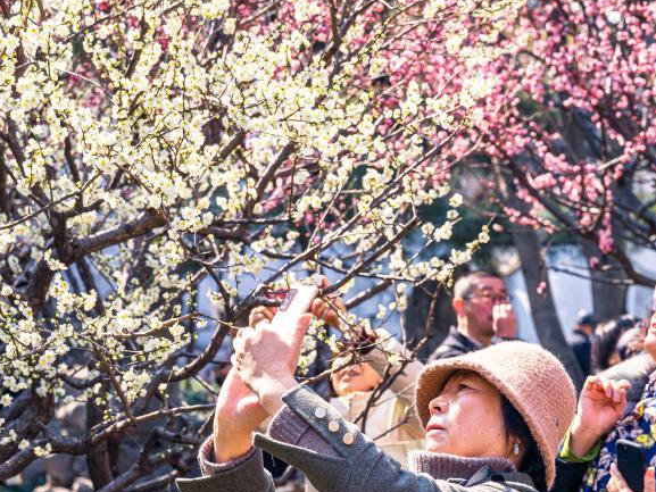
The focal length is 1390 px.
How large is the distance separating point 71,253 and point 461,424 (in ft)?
5.71

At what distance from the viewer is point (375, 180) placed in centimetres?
416

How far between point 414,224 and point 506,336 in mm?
1589

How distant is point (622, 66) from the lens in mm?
9412

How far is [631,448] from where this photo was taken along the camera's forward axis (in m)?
3.53

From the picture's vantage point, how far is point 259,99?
3886 millimetres

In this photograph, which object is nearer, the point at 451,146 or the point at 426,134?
the point at 426,134

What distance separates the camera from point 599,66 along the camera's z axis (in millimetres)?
9599

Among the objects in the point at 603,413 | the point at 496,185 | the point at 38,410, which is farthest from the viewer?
the point at 496,185

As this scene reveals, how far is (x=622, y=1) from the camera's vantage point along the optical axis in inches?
377

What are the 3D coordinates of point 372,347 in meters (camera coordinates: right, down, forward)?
(0.12, 0.26, 3.62)

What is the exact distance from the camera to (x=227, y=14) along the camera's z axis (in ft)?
18.2

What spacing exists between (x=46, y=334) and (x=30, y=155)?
2.34ft

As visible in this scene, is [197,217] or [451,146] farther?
[451,146]

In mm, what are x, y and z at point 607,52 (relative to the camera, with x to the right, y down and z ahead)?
(1937, -1340, 9543)

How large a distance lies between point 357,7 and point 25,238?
1.98 metres

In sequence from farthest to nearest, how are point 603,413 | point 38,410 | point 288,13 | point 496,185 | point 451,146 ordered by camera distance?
point 496,185 → point 451,146 → point 288,13 → point 38,410 → point 603,413

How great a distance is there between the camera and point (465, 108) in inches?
202

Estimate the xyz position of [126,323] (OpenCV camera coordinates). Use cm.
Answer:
(-54, 21, 376)

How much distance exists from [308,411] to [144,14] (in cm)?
217

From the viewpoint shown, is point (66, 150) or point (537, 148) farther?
point (537, 148)

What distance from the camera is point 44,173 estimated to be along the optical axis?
3608 millimetres

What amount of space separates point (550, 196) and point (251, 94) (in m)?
5.88
